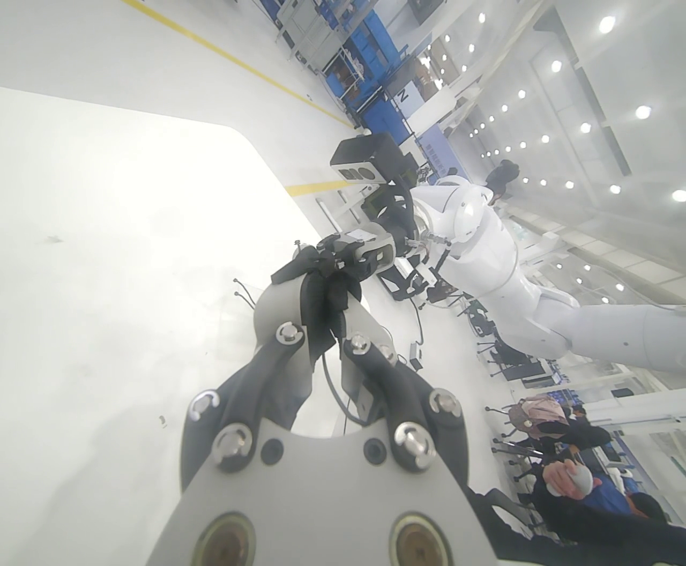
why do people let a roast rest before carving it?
resting lets the juices settle back into the meat so fewer run out when it's cut.
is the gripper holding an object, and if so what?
it doesn't seem to be holding any object.
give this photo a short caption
wrist view of a robot lab
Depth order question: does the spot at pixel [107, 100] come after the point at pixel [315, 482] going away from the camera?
Yes.
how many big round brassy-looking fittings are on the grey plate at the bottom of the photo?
two
